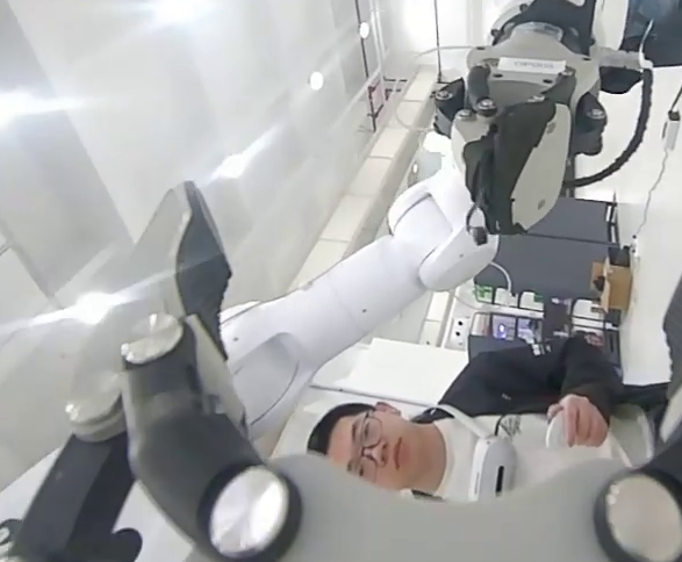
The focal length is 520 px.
- Is it more than 6 meters from the camera to point (35, 121)? Return a boolean.
- False
- Is it more than 3 meters from the camera to point (307, 76)? Return a boolean.
- True
- Is it more than 9 meters from the camera to point (5, 413)? Return a boolean.
- False
- Is it more than 10 meters from the camera to point (325, 112)? Return a boolean.
- False
- Is it more than 12 meters from the camera to point (274, 119)? Return a boolean.
- False
- Is it more than 0.098 meters from the camera to point (514, 211)? Return a boolean.
- True
